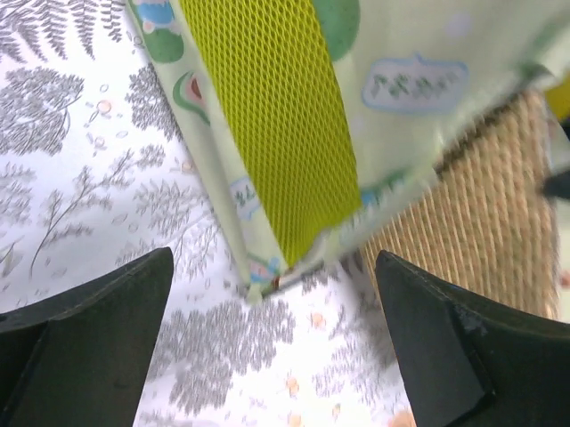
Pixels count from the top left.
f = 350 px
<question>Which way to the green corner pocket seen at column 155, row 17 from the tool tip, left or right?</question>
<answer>left</answer>
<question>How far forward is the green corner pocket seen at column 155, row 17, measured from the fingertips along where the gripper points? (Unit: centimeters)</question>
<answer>around 18.2 centimeters</answer>
